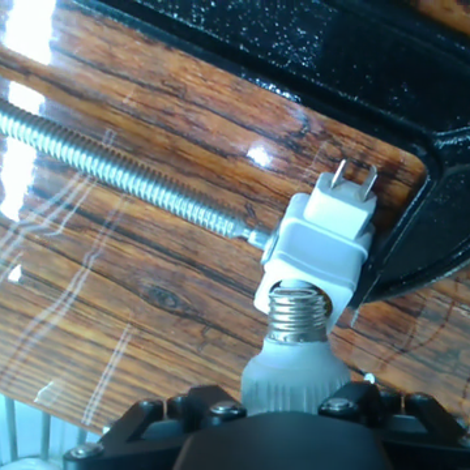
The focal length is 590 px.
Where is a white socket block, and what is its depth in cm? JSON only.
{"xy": [317, 255], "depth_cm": 25.6}
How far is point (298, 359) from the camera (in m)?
0.231
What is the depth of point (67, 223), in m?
0.353
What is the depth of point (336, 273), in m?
0.253
